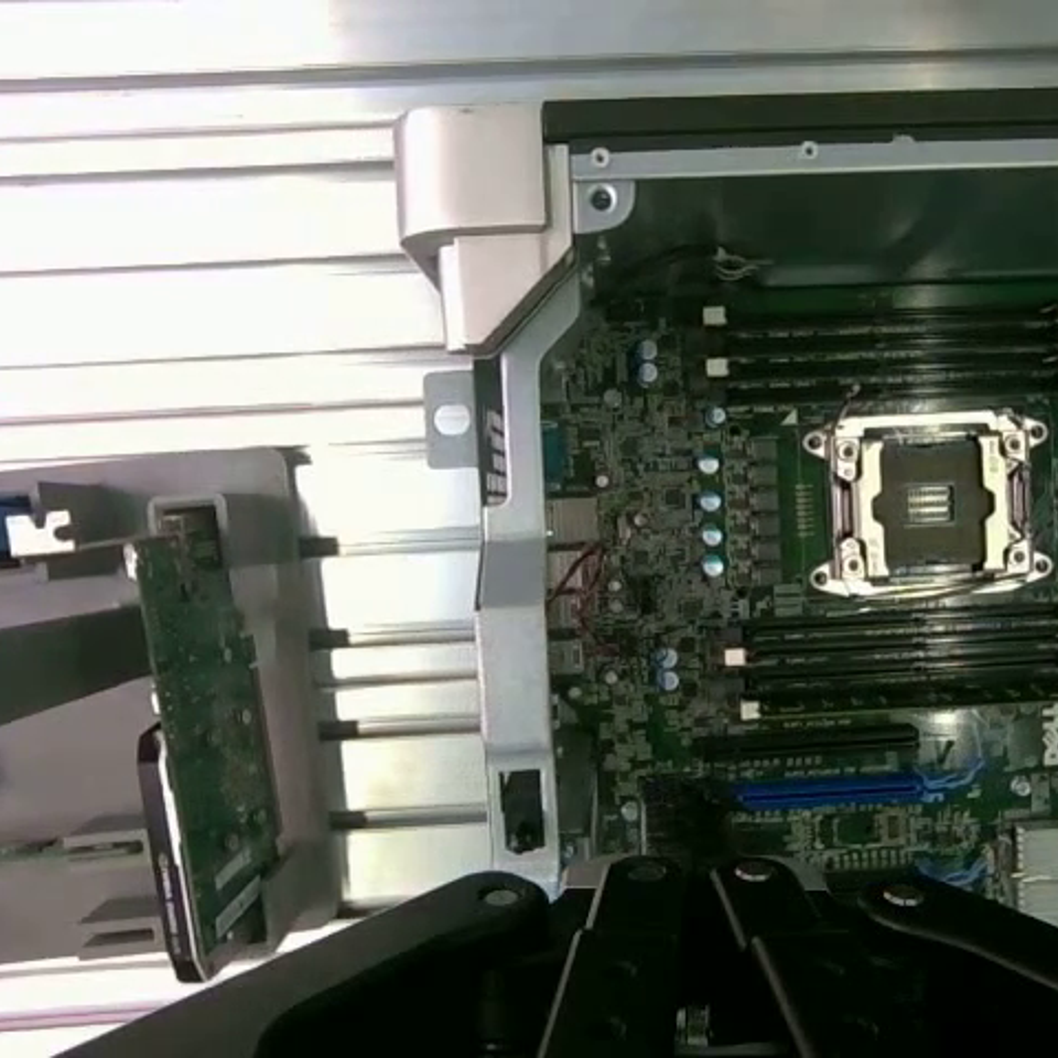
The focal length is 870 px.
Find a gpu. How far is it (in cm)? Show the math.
Pixel: (206, 728)
Edges: (169, 513), (232, 958)
Size in pixels = √((232 - 169)² + (958 - 513)²) = 449 px
Actual size ≈ 16.4 cm
Depth = focal length × actual size / size in pixels = 870 × 16.4 / 449 = 31.8 cm
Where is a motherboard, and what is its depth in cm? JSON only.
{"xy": [933, 662], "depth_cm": 35.9}
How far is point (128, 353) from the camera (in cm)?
36.8
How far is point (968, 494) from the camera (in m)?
0.357
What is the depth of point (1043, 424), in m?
0.360
